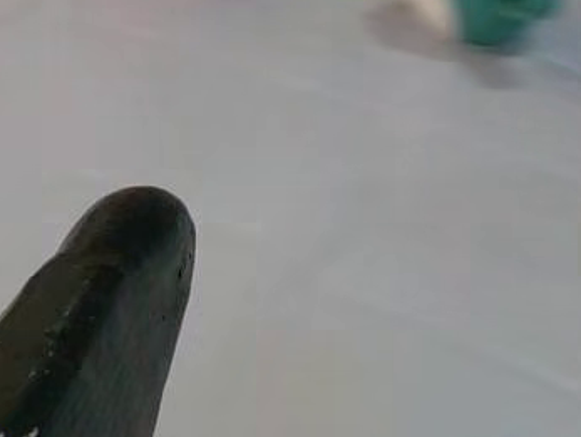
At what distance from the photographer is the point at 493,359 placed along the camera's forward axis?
192 mm

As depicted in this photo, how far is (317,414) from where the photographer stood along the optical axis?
178 mm

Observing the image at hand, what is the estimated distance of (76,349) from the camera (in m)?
0.065

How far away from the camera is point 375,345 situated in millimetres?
196

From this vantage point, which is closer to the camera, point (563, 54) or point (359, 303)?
point (359, 303)

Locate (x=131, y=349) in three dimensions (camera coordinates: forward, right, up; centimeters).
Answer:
(7.7, -1.7, -1.4)

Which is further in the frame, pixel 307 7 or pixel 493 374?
pixel 307 7

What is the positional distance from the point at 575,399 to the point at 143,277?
0.479ft

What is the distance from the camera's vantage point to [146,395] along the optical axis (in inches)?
3.36

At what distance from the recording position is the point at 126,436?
0.257ft

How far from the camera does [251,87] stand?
12.27 inches

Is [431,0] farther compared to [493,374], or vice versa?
[431,0]

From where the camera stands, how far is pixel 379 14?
382 mm

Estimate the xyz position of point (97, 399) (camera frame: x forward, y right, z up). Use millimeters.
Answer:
(68, -18, -17)

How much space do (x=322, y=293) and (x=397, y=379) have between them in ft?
0.125

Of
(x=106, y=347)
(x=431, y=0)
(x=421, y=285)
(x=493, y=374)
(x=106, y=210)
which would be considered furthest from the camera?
(x=431, y=0)

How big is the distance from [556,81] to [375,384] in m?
0.216

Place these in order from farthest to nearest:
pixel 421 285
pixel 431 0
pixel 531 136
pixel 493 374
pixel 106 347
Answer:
pixel 431 0
pixel 531 136
pixel 421 285
pixel 493 374
pixel 106 347

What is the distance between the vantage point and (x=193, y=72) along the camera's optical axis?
1.054ft

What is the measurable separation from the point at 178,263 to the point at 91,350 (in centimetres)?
3.0

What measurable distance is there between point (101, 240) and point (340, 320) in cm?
13.0

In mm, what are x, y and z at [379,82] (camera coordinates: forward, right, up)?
(319, 42, 65)
